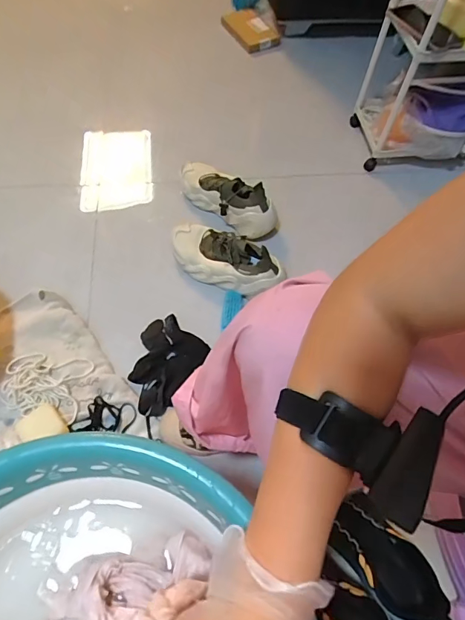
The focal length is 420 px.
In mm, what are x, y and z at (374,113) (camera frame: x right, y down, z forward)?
(383, -532, 1143)

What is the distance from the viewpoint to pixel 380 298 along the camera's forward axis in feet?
0.84

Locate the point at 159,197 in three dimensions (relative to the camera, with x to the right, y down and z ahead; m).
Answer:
(-0.179, -0.276, 1.023)

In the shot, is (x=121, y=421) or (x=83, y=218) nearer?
(x=121, y=421)

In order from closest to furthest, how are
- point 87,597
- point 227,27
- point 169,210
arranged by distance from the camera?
point 87,597
point 169,210
point 227,27

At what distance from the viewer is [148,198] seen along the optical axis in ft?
3.41

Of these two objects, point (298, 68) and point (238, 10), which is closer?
point (238, 10)

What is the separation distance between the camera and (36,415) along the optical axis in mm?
713

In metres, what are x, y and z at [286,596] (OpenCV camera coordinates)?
(0.030, 0.160, 0.237)

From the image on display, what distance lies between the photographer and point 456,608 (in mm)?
632

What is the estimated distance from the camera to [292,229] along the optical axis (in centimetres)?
123.0

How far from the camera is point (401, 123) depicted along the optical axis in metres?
1.05

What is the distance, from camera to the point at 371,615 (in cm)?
60.1

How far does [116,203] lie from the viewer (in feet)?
3.43

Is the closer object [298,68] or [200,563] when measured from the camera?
[200,563]

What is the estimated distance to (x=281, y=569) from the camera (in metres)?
0.24

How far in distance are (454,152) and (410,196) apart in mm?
144

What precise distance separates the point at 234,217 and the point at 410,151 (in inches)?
20.48

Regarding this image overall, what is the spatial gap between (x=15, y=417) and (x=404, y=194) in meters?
1.06

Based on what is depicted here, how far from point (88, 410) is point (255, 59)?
1.35 meters

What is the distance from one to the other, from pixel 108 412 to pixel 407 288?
24.40 inches

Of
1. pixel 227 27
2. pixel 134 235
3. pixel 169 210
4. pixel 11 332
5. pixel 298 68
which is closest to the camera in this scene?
pixel 11 332

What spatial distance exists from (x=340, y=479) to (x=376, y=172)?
101.9 cm
